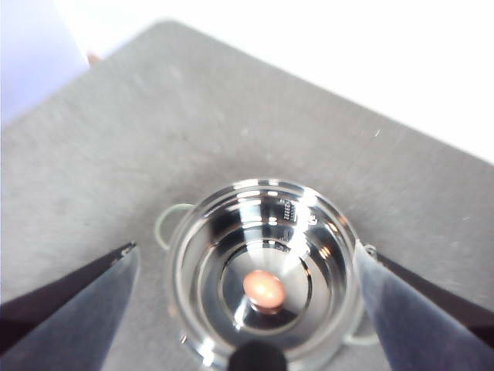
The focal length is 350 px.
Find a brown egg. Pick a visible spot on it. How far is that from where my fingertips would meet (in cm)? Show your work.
Where the fingertips would meet: at (252, 251), depth ≈ 13.4 cm
Brown egg: at (263, 287), depth ≈ 46.6 cm
Ahead = object depth − fingertip depth = 46.6 − 13.4 = 33.2 cm
Right of the fingertips ≈ 1.4 cm
Down from the fingertips ≈ 11.2 cm
Total distance = √(ahead² + right² + down²) = √(33.2² + 1.4² + 11.2²) = 35.1 cm
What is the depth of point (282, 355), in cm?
21.9
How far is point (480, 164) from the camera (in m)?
0.616
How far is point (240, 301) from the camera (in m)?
0.464
